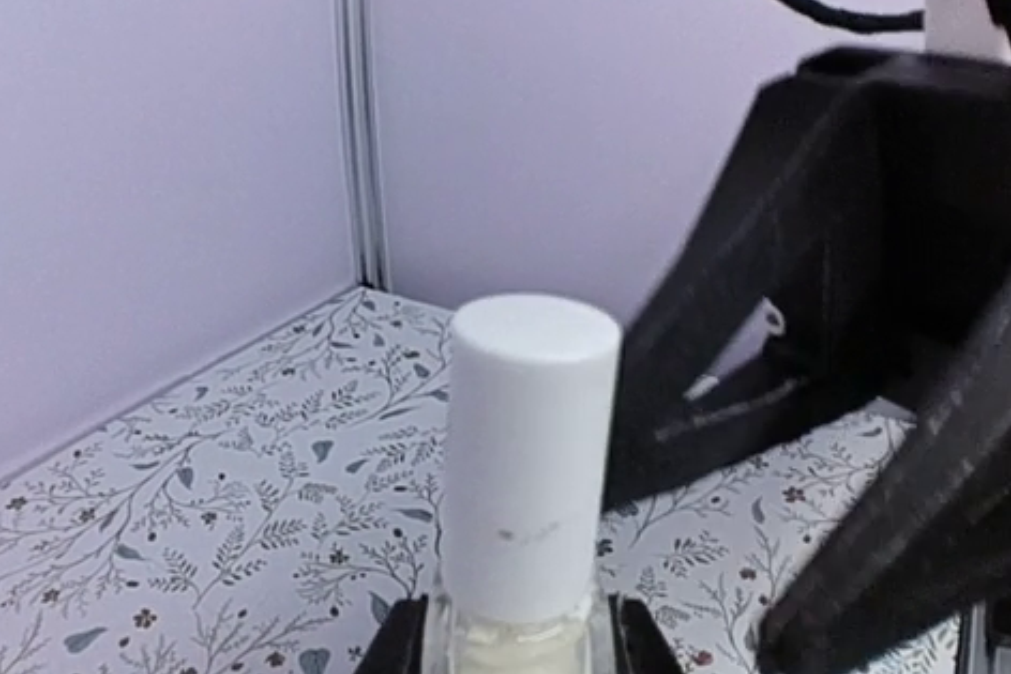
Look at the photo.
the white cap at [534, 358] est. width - 0.6 inches
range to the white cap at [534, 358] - 2.3 inches
